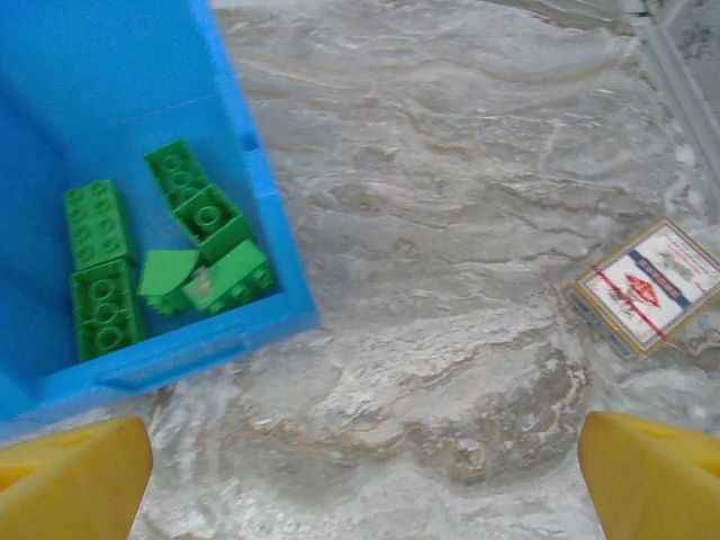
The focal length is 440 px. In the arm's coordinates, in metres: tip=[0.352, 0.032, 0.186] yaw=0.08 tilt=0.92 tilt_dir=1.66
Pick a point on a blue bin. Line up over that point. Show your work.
Blue bin: pixel (108, 79)
Where the gripper would land: (371, 473)
Gap right in the picture ≈ -0.183 m
Gap up in the picture ≈ 0.256 m
Picture right, in the arm's axes = (cos(yaw), sin(yaw)) = (cos(0.08), sin(0.08)) = (0.997, 0.080)
Picture up, in the arm's axes = (-sin(yaw), cos(yaw)) = (-0.080, 0.997)
Move = gap right × picture right + gap up × picture up = -0.183 × (0.997, 0.080) + 0.256 × (-0.080, 0.997) = (-0.203, 0.241) m
Goal = tip + move = (0.352, 0.032) + (-0.203, 0.241) = (0.149, 0.273) m
Length of the move = √((-0.203)² + 0.241²) = 0.315 m
Lined up before the move (within 0.02 m)? 0.315 ≥ 0.02, so no
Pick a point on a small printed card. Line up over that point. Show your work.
Small printed card: pixel (641, 293)
Where the gripper would land: (371, 473)
Gap right in the picture ≈ 0.168 m
Gap up in the picture ≈ 0.097 m
Picture right, in the arm's axes = (cos(yaw), sin(yaw)) = (cos(0.08), sin(0.08)) = (0.997, 0.080)
Picture up, in the arm's axes = (-sin(yaw), cos(yaw)) = (-0.080, 0.997)
Move = gap right × picture right + gap up × picture up = 0.168 × (0.997, 0.080) + 0.097 × (-0.080, 0.997) = (0.160, 0.110) m
Goal = tip + move = (0.352, 0.032) + (0.160, 0.110) = (0.512, 0.142) m
Length of the move = √(0.160² + 0.110²) = 0.194 m
Lined up before the move (within 0.02 m)? 0.194 ≥ 0.02, so no
